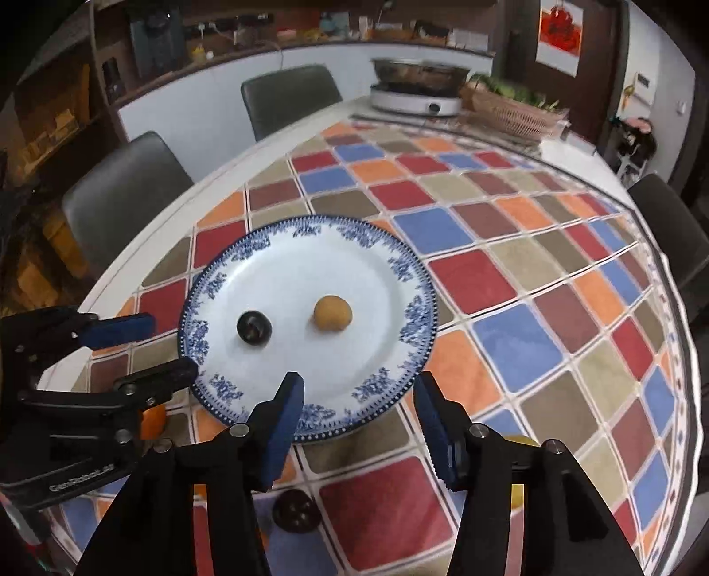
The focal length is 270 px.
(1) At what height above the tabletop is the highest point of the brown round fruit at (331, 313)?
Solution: 0.026 metres
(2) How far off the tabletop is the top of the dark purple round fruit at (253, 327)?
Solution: 0.023 metres
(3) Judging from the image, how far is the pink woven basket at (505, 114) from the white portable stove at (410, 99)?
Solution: 0.220 metres
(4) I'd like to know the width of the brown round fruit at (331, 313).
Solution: 0.028 metres
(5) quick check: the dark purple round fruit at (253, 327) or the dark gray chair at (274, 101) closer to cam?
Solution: the dark purple round fruit
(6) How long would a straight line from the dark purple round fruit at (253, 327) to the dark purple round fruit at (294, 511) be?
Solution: 0.130 metres
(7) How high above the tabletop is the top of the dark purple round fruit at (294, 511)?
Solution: 0.024 metres
